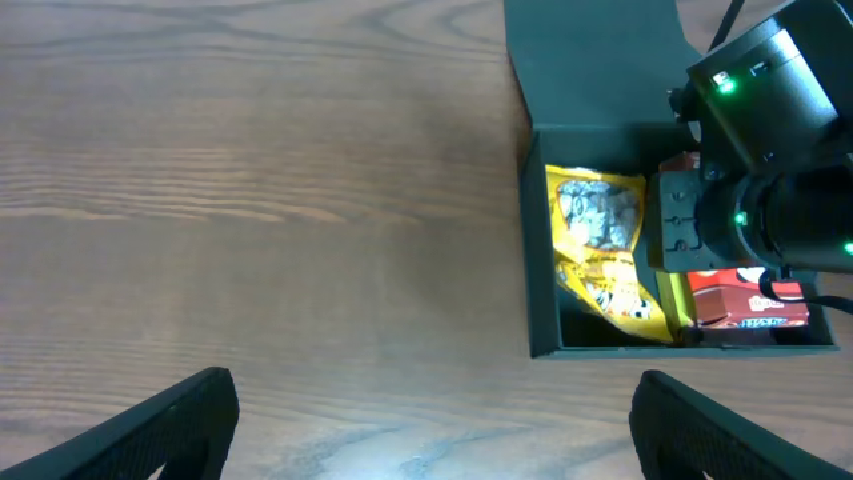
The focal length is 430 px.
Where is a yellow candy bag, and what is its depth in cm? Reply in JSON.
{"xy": [593, 199], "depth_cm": 38.1}
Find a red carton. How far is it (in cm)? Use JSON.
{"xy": [733, 306], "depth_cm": 30.7}
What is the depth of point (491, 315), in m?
0.388
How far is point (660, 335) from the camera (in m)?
0.352
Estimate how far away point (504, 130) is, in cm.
44.9
